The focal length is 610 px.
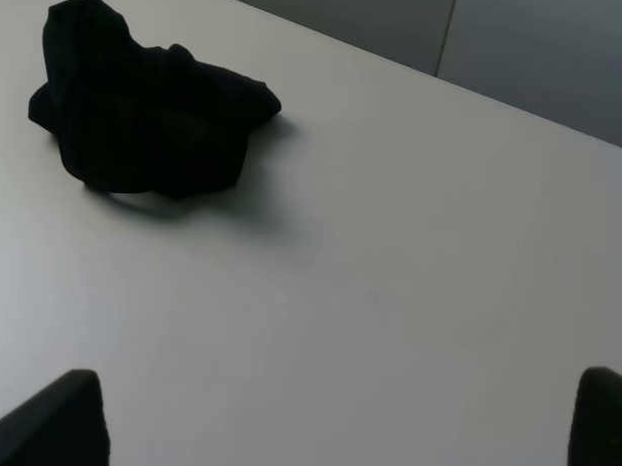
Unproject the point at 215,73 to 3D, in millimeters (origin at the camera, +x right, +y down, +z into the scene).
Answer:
(-90, -150, 580)

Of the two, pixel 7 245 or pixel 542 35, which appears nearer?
pixel 7 245

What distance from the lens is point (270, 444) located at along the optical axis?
0.402m

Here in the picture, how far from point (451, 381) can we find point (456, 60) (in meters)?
0.470

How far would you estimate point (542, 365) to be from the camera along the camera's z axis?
0.448 meters

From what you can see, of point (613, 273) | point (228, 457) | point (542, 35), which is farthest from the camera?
point (542, 35)

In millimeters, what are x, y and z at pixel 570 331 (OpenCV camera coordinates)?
(196, 75, 468)

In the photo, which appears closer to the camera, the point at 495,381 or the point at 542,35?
the point at 495,381

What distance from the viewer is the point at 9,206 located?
0.517 meters

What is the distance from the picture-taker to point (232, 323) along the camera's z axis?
17.98 inches

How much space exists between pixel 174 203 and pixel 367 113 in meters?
0.215

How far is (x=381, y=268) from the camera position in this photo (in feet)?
1.626

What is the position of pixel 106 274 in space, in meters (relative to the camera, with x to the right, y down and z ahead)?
(-0.158, 0.032, 0.479)

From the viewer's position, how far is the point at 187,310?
46.2 centimetres

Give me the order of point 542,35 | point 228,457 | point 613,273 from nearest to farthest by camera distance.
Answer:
point 228,457, point 613,273, point 542,35

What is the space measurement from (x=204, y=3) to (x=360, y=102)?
0.237 meters

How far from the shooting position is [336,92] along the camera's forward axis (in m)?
0.632

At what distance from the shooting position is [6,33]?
661 millimetres

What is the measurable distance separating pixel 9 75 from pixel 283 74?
0.891 ft

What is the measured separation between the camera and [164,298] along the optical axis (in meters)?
0.467

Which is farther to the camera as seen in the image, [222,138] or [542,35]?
[542,35]

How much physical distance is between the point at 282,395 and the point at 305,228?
15.1 cm
